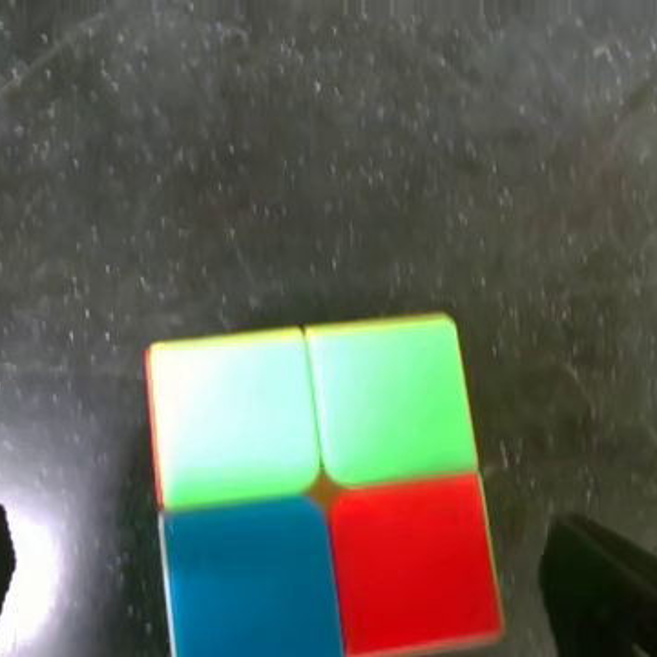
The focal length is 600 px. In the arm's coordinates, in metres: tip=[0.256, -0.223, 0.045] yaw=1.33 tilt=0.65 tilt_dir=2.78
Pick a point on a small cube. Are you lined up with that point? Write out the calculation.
Small cube: at (318, 484)
Where the gripper would land if it went straight down: (279, 517)
Error right in the picture ≈ 0.004 m
Error up in the picture ≈ 0.007 m
Picture right, in the arm's axes = (cos(yaw), sin(yaw)) = (cos(1.33), sin(1.33)) = (0.238, 0.971)
Picture up, in the arm's axes = (-sin(yaw), cos(yaw)) = (-0.971, 0.238)
Move = error right × picture right + error up × picture up = 0.004 × (0.238, 0.971) + 0.007 × (-0.971, 0.238) = (-0.006, 0.006) m
New position = tip + move = (0.256, -0.223) + (-0.006, 0.006) = (0.250, -0.217) m
Distance to move = √((-0.006)² + 0.006²) = 0.008 m
Lined up (within 0.02 m)? 0.008 < 0.02, so yes
